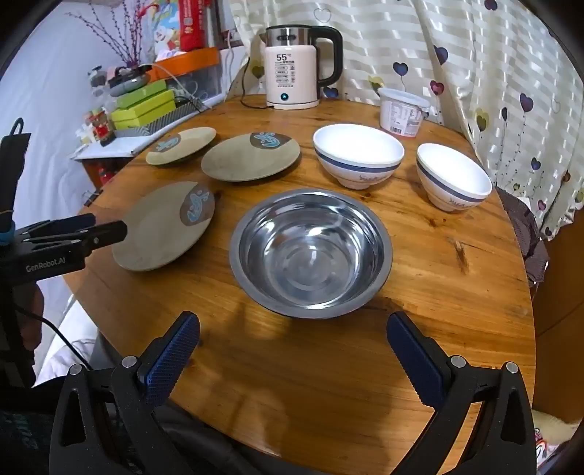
<question>How broad is the steel bowl? Roughly is fine.</question>
<answer>Maybe 5 in.</answer>
<question>For this image, determine the depth of the steel bowl. Roughly is fine.</question>
<answer>Close to 8 in.</answer>
